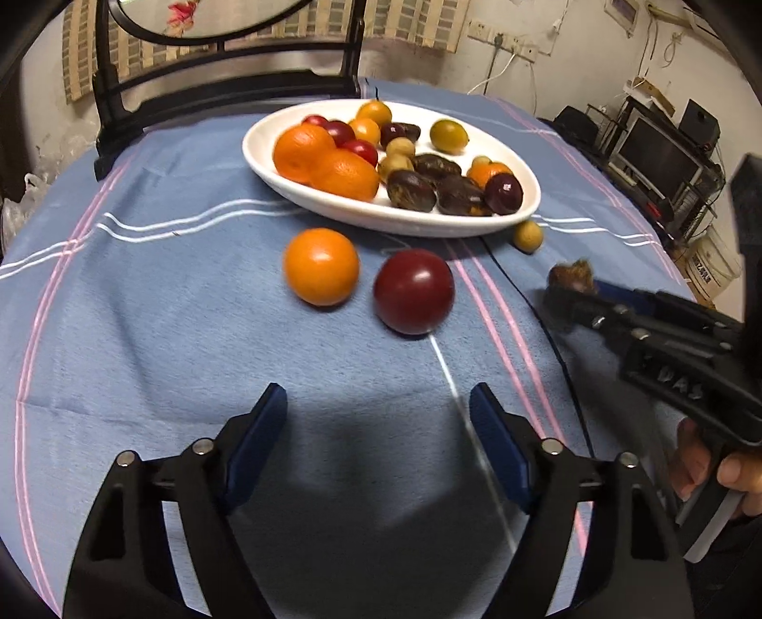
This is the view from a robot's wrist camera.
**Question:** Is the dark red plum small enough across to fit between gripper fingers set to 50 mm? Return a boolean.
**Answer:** true

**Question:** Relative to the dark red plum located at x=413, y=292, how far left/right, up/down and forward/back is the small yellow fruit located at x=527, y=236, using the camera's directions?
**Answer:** right 96 mm, up 48 mm, forward 67 mm

